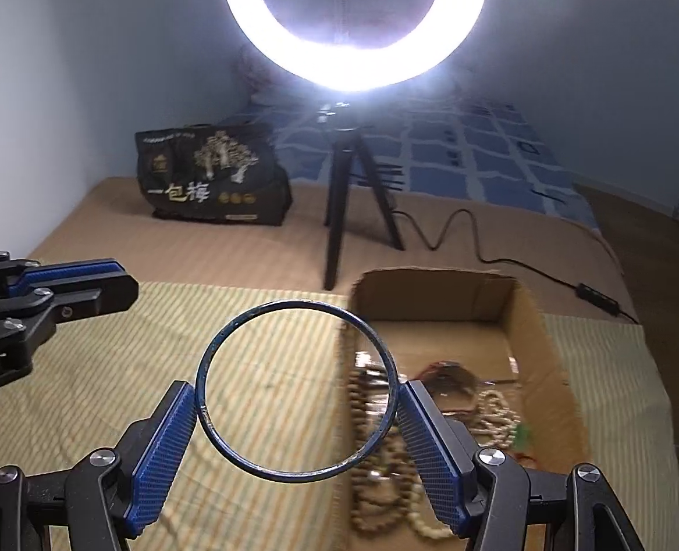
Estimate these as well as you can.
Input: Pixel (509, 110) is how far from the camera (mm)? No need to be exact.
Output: 1151
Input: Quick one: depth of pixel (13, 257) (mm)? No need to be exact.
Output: 428
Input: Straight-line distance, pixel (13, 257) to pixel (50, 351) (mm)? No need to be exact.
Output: 287
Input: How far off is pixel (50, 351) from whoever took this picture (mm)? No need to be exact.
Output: 309
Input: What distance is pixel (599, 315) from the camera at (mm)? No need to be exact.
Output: 362
